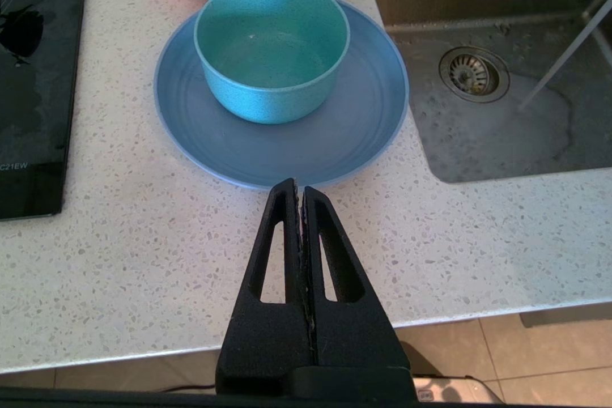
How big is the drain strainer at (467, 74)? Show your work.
True size ~ 6.4 cm
Endpoints: (440, 74), (508, 74)
Size in pixels = 508 - 440 = 68 px
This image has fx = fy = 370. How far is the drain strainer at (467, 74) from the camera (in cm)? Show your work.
Depth = focal length * true size / size in pixels = 370 * 6.4 / 68 = 34.8 cm
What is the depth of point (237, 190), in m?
0.293
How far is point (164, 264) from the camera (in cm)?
27.0
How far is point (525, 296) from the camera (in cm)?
25.9
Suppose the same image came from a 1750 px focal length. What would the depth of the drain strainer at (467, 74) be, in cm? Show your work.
Depth = focal length * true size / size in pixels = 1750 * 6.4 / 68 = 164.7 cm
